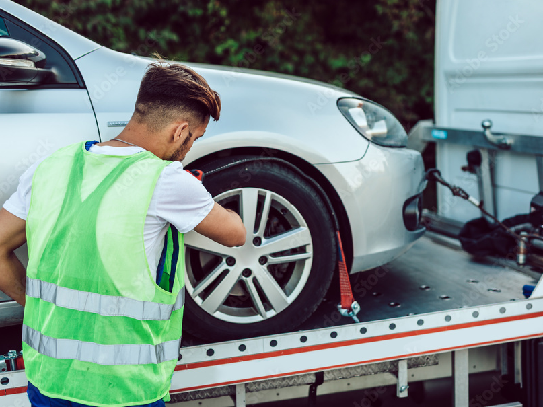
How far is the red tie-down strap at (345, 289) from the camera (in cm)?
215.8
